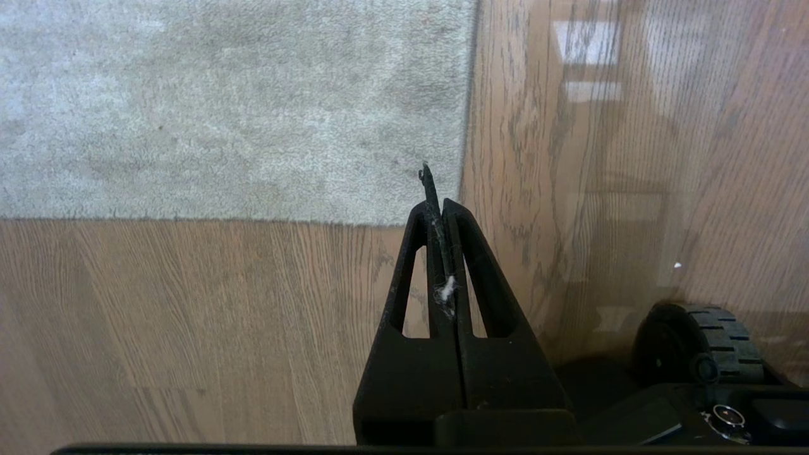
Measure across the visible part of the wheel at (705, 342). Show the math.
Physical span: about 13.4 cm
Edges: (634, 343), (752, 342)
Span in the image = sqrt((752 - 634)^2 + (343 - 342)^2) = 118 px
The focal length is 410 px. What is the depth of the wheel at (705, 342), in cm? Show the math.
Depth = focal length * physical span / span in the image = 410 * 13.4 / 118 = 46.6 cm
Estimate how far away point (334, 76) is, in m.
0.426
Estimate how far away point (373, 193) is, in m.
0.470
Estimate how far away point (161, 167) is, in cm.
47.7
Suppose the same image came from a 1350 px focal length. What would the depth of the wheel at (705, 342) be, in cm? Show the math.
Depth = focal length * physical span / span in the image = 1350 * 13.4 / 118 = 153.3 cm
